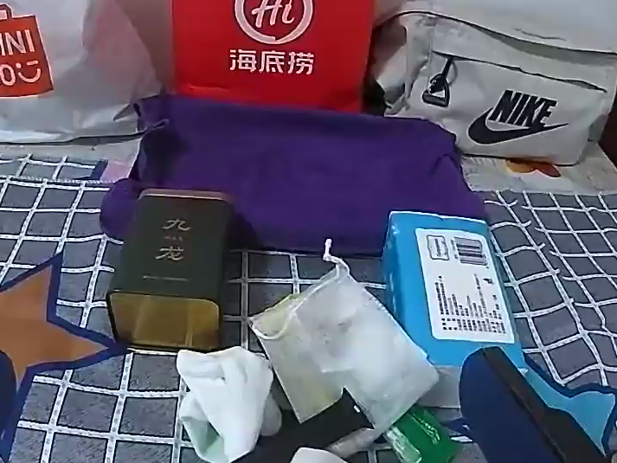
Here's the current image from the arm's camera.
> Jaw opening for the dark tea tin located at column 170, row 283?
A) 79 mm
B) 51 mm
A
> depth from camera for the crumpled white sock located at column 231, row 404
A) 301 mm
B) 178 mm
A
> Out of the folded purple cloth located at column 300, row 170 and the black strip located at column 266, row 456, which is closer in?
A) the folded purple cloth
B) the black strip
B
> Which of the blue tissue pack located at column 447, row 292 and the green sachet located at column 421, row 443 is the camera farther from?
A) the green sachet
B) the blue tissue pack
B
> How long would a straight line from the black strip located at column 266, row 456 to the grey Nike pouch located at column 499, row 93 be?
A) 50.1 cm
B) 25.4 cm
A
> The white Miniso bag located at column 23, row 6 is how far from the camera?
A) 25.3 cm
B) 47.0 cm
B
